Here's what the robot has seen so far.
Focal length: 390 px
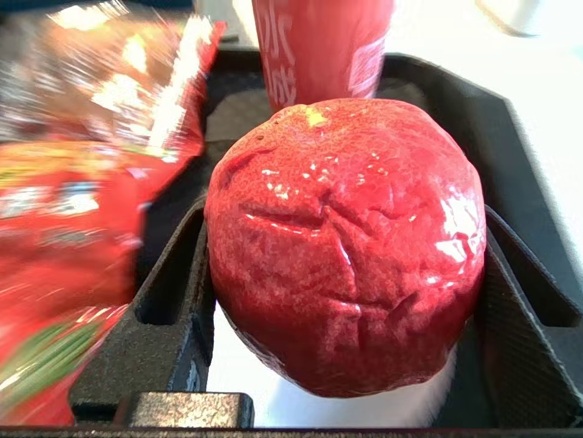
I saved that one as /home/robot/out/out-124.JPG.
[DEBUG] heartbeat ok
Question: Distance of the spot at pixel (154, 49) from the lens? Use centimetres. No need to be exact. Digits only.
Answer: 23

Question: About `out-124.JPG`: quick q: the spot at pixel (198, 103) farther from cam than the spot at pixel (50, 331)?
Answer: Yep.

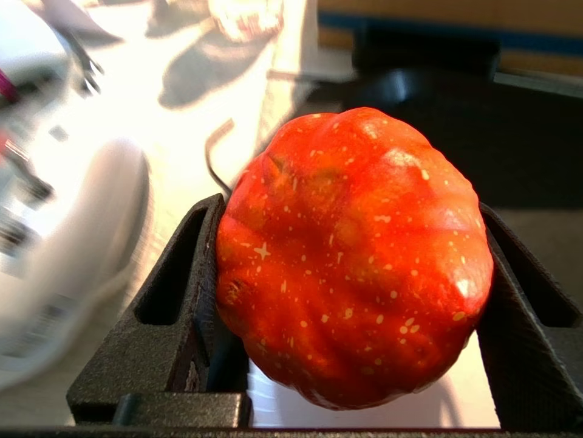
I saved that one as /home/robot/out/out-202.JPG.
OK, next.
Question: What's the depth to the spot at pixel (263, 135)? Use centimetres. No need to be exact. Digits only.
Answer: 25

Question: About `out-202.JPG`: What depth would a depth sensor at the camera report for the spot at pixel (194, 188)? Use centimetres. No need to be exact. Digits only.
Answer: 23

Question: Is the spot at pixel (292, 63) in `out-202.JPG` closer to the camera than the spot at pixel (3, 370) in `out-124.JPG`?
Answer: Nope.

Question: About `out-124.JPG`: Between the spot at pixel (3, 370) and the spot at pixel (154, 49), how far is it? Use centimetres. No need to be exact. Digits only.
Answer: 18

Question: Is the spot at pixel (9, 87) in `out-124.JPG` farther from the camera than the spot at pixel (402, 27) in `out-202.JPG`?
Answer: Nope.

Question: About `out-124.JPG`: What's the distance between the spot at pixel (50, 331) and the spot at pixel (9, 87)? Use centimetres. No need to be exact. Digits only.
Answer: 15

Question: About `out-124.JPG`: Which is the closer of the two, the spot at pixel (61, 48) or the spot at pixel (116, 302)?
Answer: spot at pixel (116, 302)

